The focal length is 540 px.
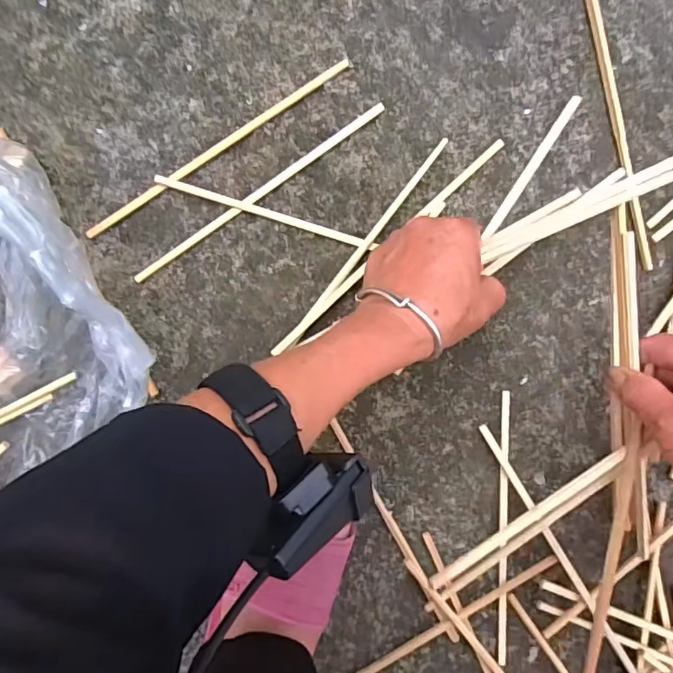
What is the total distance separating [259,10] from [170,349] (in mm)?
263

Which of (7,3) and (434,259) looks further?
(7,3)

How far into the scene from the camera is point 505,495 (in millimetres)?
433

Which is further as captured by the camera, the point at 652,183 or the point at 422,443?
the point at 422,443

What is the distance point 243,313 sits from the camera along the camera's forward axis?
0.426 m

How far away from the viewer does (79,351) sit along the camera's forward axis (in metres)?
0.421

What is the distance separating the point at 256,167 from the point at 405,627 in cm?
39.7

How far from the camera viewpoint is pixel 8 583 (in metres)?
0.169

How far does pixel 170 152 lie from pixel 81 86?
0.266ft

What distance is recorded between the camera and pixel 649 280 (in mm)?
413

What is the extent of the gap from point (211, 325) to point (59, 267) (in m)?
0.142

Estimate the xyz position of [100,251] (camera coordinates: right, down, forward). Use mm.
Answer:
(-184, -66, 421)

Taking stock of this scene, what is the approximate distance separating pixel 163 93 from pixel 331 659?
484mm

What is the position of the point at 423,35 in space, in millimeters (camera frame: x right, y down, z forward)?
(63, -219, 393)

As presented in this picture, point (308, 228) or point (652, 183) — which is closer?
point (652, 183)

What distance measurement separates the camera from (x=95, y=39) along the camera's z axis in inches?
15.77

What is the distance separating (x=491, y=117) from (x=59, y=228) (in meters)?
0.313

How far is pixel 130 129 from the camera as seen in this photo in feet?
1.340

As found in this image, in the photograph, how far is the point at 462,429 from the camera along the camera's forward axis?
0.434 meters

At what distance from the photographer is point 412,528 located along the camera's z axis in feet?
1.472

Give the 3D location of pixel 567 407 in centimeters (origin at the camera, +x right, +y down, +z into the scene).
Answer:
(18.4, 5.7, 42.9)

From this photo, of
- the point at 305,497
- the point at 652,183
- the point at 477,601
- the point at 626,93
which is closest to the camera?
the point at 305,497

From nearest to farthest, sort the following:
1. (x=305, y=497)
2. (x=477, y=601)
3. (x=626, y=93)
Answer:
(x=305, y=497), (x=626, y=93), (x=477, y=601)
